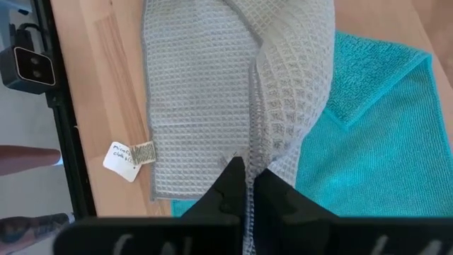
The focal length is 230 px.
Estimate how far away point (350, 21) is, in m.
0.251
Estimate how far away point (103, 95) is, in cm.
30.3
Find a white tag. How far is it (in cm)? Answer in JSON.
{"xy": [118, 163], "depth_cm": 29.0}
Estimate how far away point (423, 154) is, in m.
0.226
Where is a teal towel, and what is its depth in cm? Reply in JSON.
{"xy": [375, 172], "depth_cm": 23.3}
